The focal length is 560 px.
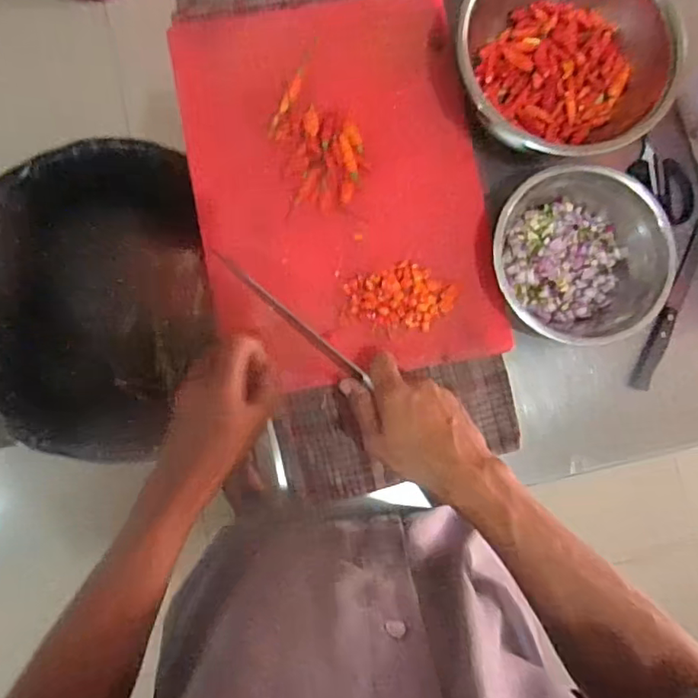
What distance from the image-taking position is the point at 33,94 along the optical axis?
165.0cm

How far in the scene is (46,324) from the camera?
2.744 ft

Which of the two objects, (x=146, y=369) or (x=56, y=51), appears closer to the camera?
(x=146, y=369)

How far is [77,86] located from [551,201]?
168.7 centimetres

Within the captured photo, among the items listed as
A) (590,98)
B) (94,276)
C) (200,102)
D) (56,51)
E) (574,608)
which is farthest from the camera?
(56,51)

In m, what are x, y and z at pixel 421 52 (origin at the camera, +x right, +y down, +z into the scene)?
(0.074, -0.305, 0.581)

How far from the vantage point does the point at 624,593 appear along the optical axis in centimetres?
40.9

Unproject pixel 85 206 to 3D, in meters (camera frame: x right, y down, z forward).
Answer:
(-0.404, -0.219, 0.833)

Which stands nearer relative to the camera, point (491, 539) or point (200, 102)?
point (491, 539)

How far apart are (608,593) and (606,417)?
23.6cm

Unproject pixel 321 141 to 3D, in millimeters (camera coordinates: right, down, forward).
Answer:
(-28, -208, 560)

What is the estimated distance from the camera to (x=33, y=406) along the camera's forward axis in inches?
32.44

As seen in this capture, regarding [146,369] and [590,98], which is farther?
[146,369]

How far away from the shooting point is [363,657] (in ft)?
0.987

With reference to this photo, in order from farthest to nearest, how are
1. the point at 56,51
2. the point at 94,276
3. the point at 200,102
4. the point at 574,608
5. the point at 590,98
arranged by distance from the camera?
the point at 56,51, the point at 94,276, the point at 590,98, the point at 200,102, the point at 574,608

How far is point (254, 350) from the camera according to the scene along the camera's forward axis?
0.488m

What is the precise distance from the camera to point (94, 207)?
0.839m

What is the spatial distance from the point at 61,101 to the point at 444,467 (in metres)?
1.812

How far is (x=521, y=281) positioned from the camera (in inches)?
23.25

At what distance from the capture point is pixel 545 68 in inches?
23.30

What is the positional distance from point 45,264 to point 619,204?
777 millimetres

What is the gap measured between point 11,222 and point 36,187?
0.212ft

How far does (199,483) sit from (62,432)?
19.13 inches
